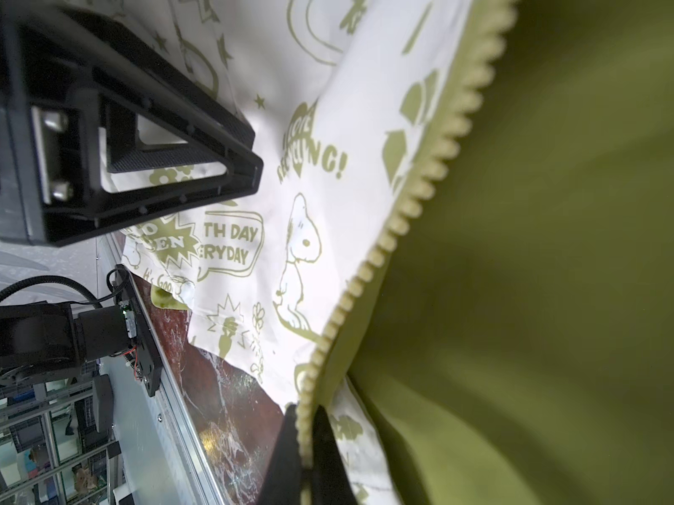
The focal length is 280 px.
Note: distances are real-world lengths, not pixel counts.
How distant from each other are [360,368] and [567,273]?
0.253 ft

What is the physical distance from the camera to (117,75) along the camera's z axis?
77mm

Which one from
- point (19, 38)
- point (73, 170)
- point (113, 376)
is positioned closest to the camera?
point (19, 38)

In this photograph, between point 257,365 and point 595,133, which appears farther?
point 257,365

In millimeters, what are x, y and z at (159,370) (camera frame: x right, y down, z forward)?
(-224, 140, 332)

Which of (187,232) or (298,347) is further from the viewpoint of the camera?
(187,232)

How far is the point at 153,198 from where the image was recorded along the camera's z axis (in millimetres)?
101

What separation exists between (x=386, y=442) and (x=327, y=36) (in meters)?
0.146

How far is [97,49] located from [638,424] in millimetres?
161

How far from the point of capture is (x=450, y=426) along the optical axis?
0.098 meters

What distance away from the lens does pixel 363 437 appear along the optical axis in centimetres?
11.9

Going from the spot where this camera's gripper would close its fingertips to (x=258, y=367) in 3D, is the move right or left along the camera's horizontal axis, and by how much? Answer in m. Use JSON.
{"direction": "left", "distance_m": 0.032}

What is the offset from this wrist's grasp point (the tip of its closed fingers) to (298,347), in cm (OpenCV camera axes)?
(-0.6, -1.0, 3.6)

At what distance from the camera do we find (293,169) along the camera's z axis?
0.117 m

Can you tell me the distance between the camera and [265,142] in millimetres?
141

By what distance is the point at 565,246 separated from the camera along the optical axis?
0.074m

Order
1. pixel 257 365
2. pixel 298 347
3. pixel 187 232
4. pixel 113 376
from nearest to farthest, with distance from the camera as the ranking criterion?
pixel 298 347 → pixel 257 365 → pixel 187 232 → pixel 113 376

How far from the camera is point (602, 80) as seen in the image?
0.067 metres

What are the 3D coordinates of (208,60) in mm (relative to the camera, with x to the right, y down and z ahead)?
(-63, -88, 133)

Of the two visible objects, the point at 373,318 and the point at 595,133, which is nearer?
the point at 595,133

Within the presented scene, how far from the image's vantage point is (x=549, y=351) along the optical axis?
3.13 inches

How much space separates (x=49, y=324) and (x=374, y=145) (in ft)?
1.366

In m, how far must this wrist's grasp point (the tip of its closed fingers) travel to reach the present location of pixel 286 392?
0.054

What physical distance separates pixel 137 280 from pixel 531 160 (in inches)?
17.32

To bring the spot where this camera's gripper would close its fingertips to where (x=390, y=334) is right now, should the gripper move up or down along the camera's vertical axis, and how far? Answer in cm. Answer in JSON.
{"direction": "up", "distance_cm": 2.2}

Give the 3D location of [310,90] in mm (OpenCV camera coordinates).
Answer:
(-11, -60, 113)

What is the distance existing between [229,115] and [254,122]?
0.55 inches
